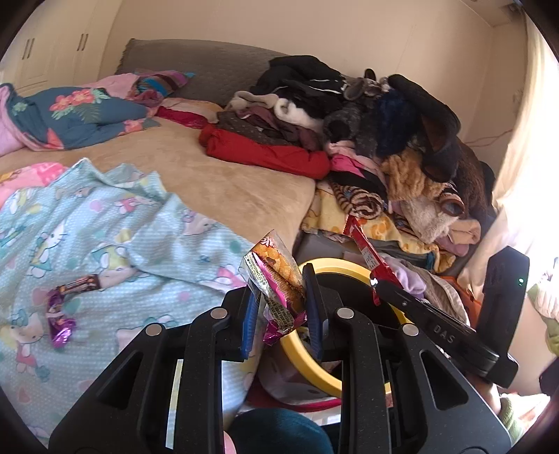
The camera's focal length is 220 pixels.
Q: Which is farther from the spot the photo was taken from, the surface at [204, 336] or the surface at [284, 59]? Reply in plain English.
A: Comparing how far the surface at [204, 336] and the surface at [284, 59] are from the camera, the farther is the surface at [284, 59].
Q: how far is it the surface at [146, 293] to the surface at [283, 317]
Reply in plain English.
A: The distance from the surface at [146, 293] to the surface at [283, 317] is 23.3 cm.
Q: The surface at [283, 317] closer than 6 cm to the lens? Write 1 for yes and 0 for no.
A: 0
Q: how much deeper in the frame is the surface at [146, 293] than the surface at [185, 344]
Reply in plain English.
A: The range offset of the surface at [146, 293] beyond the surface at [185, 344] is 17.5 cm.
